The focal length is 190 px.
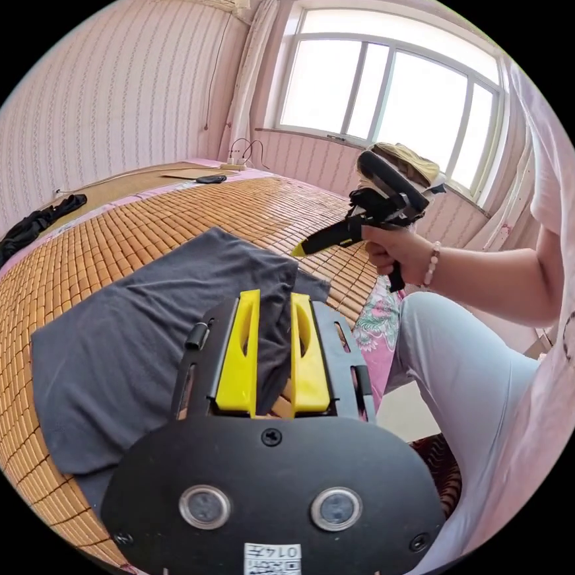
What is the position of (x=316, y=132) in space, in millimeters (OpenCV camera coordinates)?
(308, -1559, 1483)

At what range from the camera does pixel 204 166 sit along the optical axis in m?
1.228

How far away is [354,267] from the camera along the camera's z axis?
0.467 meters

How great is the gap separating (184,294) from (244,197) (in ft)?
1.971

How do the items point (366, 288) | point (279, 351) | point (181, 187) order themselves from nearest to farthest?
point (279, 351)
point (366, 288)
point (181, 187)

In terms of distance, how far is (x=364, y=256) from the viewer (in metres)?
0.524

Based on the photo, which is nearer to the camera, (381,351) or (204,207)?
(381,351)

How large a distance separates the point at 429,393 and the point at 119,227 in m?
0.906

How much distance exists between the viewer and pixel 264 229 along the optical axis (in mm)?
525

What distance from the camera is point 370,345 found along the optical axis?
0.967 ft

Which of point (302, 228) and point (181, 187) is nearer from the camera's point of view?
point (302, 228)

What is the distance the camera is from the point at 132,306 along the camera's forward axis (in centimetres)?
23.7

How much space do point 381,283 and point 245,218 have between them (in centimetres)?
44.6

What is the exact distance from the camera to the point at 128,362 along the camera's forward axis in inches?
6.88

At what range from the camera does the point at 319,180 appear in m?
1.659

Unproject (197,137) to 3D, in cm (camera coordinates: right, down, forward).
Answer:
(-95.1, -162.3, 146.9)

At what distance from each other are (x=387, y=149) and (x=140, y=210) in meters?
0.925

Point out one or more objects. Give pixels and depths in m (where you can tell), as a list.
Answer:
- window (389, 100)
- black garment (23, 239)
- bamboo mat (157, 219): 0.475 m
- gray short sleeve (137, 344): 0.196 m
